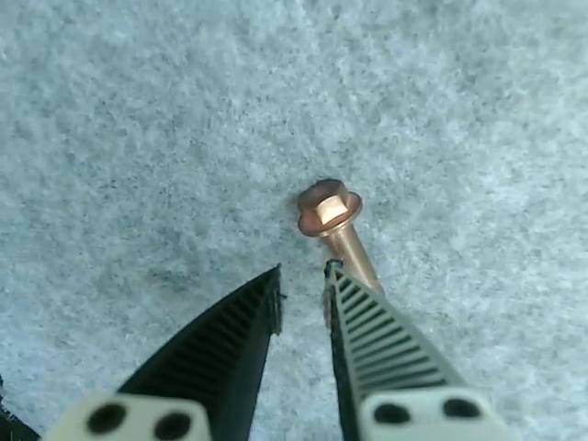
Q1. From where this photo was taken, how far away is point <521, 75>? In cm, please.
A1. Approx. 10.7 centimeters.

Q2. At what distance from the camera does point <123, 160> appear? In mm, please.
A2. Approx. 142 millimeters.

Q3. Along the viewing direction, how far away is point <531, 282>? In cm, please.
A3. Approx. 13.4 centimeters.

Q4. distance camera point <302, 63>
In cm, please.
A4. Approx. 11.6 centimeters.

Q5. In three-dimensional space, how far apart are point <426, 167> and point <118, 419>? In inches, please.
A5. Approx. 3.9 inches.

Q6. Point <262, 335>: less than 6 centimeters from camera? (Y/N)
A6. N.

